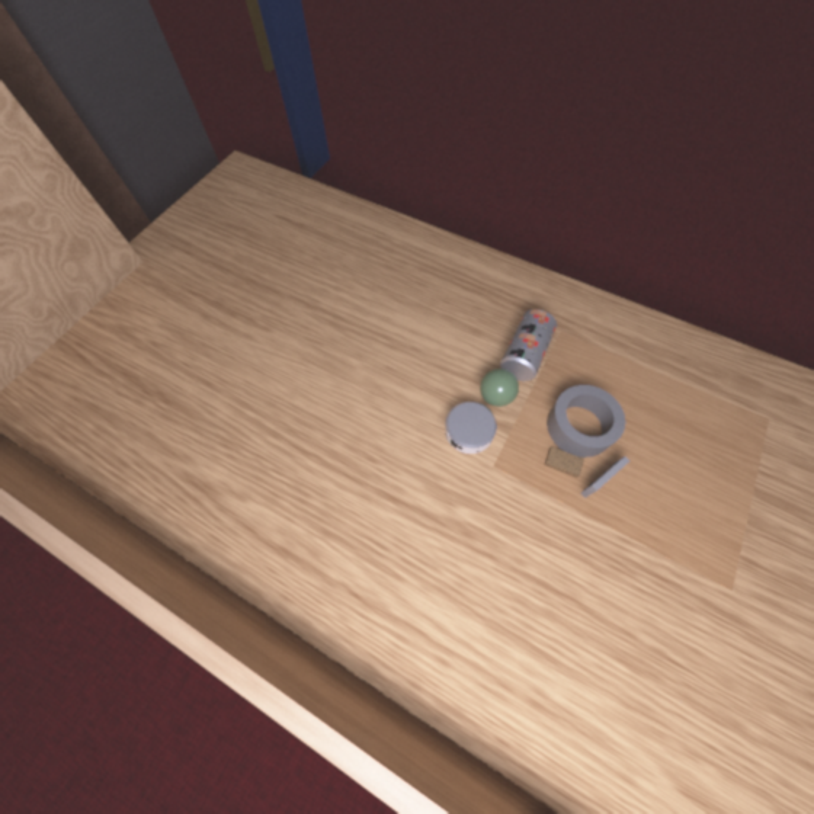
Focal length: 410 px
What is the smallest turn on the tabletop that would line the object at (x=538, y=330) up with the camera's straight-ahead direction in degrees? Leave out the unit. 28
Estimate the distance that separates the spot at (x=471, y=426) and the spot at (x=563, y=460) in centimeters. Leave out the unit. 15.9
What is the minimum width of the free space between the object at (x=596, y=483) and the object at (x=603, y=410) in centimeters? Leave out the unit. 2.5
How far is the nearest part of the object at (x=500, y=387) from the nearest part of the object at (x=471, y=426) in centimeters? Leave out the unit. 1.0
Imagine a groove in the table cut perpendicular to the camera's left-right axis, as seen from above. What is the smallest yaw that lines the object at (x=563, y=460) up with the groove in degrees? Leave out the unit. 65
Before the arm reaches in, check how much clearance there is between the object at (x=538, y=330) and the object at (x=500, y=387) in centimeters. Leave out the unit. 1.2
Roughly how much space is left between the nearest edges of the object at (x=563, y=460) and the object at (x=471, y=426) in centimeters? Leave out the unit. 9.3
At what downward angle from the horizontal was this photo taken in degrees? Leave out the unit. 64
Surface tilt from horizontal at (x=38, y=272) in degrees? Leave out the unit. 90
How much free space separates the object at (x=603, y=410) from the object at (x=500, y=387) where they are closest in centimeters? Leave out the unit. 6.2
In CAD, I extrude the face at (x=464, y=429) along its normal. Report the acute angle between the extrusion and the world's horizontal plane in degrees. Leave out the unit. 90
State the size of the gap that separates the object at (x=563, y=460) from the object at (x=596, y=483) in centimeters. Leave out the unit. 2.0
